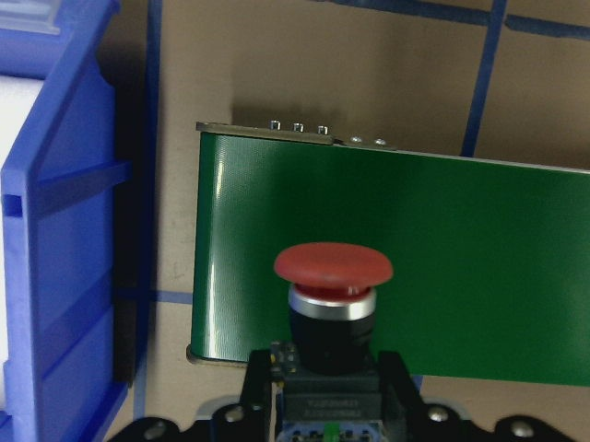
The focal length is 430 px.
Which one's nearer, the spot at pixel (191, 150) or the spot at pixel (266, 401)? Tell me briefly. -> the spot at pixel (266, 401)
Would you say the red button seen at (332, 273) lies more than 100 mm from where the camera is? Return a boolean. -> True
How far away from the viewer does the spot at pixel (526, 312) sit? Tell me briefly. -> 288 mm, roughly.
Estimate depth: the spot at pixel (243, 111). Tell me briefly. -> Looks like 315 mm.
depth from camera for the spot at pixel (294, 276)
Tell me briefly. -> Approximately 147 mm.
